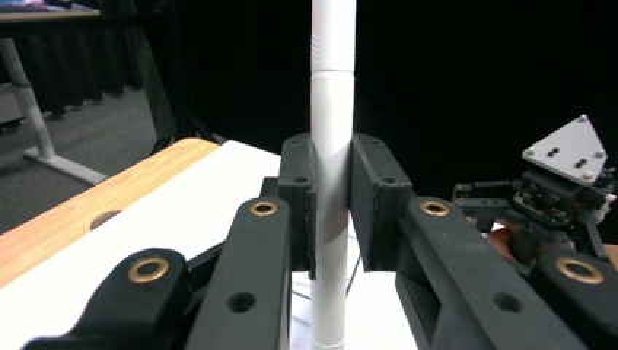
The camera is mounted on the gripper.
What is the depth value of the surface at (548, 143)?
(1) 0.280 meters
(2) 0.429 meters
1
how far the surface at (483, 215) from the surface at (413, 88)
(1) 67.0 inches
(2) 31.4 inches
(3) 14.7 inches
3
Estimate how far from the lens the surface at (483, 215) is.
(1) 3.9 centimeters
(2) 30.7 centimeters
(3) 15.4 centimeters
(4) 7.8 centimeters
2
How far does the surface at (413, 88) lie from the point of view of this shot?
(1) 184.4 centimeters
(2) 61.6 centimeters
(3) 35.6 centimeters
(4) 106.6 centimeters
2
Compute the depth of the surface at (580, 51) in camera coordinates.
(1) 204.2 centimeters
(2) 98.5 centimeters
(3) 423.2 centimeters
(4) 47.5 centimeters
4
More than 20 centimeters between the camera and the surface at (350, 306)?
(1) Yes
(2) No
1
